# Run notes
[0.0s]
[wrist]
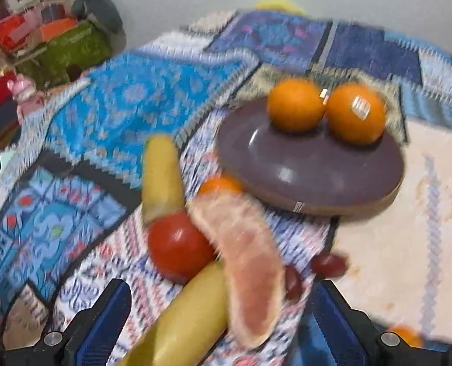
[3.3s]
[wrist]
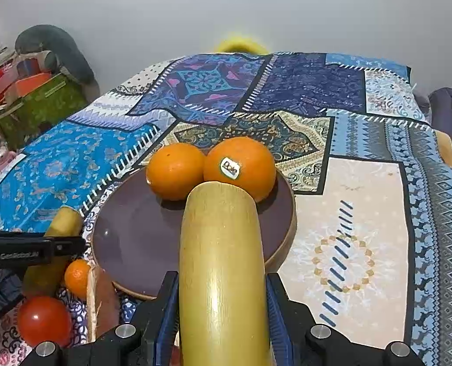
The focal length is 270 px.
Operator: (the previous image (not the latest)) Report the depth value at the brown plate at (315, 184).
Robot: 232 mm
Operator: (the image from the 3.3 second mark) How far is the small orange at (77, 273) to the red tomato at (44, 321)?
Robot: 51 mm
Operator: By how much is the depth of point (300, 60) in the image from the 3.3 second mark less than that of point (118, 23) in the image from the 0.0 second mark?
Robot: 758 mm
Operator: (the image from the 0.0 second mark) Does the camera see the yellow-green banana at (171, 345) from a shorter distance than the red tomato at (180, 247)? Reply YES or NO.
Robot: YES
